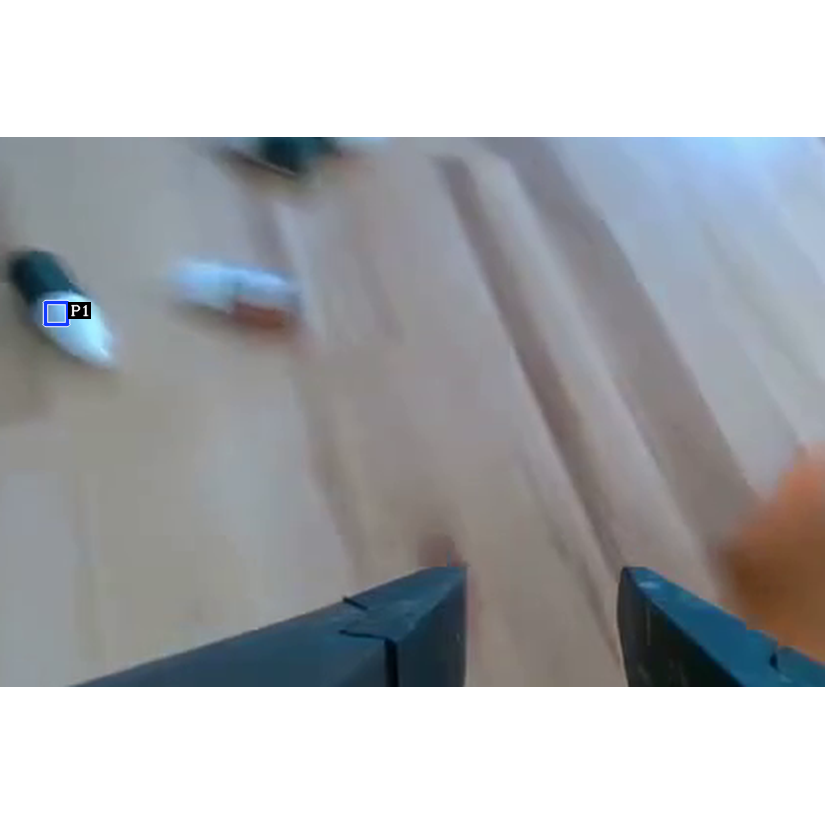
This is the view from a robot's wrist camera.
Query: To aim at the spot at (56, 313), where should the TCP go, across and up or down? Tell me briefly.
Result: You'd go 164 millimetres to the left and 33 millimetres up.
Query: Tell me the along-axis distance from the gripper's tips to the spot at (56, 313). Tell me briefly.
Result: It's 133 millimetres.
